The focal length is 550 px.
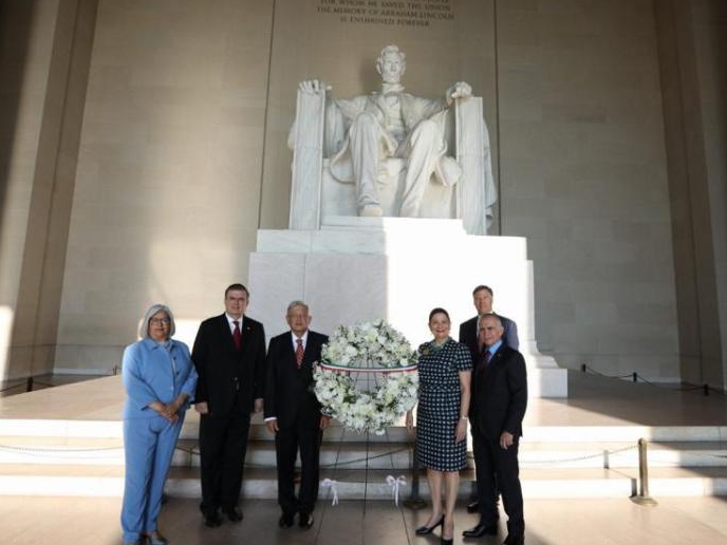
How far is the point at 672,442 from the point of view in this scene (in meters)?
4.19

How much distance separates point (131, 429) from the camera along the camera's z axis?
280cm

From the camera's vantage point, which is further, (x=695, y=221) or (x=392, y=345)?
(x=695, y=221)

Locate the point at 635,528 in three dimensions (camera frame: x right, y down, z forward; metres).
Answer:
(1.51, 1.42, 3.02)

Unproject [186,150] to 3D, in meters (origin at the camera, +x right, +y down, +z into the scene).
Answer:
(-2.92, -2.03, 9.23)

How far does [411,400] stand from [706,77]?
8483mm

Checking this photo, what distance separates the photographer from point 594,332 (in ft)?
29.4

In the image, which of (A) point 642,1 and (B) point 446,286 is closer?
(B) point 446,286

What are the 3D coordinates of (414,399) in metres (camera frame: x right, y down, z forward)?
(0.28, 0.68, 2.98)

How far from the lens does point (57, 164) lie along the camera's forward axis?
28.2ft

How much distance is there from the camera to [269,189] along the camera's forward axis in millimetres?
9191

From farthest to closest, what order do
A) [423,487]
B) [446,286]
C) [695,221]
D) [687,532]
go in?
[695,221]
[446,286]
[423,487]
[687,532]

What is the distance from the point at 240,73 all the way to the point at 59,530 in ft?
26.4

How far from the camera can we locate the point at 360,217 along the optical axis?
20.1ft

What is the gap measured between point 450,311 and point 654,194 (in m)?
5.69

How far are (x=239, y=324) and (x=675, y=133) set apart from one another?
875 cm

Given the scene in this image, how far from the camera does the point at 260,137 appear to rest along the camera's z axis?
30.6 feet

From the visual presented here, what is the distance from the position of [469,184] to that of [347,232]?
1.69 m

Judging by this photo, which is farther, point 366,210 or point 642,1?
point 642,1

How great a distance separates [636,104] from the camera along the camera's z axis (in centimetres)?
947

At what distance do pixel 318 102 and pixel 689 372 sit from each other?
23.4 ft

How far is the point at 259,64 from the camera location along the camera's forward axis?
31.3ft

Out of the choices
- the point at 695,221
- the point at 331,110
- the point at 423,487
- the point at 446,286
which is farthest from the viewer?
the point at 695,221
